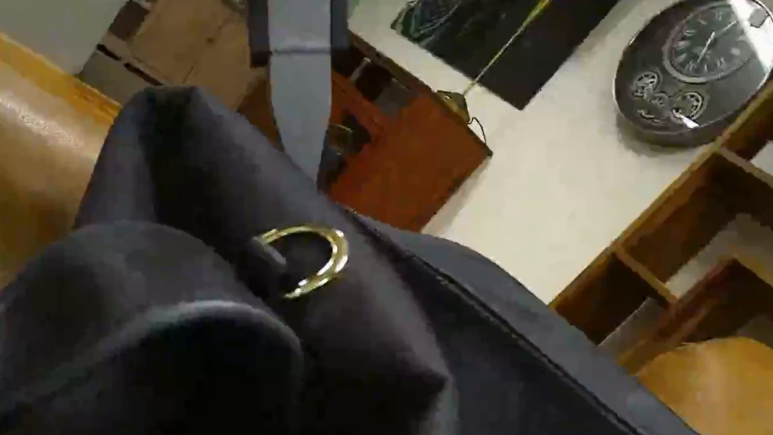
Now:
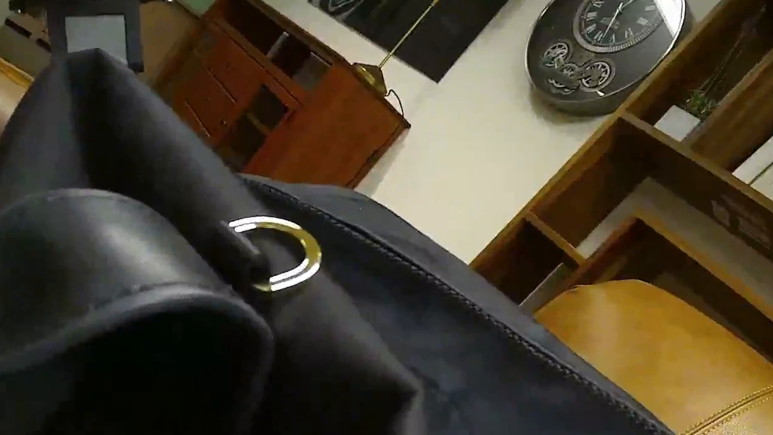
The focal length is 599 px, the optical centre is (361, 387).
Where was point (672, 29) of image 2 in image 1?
[766, 61]
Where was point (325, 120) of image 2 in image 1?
[407, 146]
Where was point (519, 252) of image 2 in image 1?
[607, 290]
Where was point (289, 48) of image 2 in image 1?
[370, 74]
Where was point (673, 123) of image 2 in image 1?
[770, 160]
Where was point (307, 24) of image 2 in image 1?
[389, 50]
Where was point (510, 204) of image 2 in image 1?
[598, 238]
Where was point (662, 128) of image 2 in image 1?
[759, 164]
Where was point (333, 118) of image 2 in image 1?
[415, 145]
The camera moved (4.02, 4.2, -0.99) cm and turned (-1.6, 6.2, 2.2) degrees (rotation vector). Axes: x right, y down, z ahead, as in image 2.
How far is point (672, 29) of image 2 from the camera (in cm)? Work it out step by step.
Match in image 1: (766, 61)
Lens distortion: too large to triangulate
Depth by eye: about 178.9 cm
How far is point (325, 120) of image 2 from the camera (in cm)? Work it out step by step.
Match in image 1: (407, 146)
Lens distortion: small
Corrected for the turn = (407, 146) rotated by (1.6, -6.2, -2.2) degrees = (333, 126)
Parallax in x = 333 - 325 = 8 px, too small to triangulate
Depth by eye: about 235.6 cm
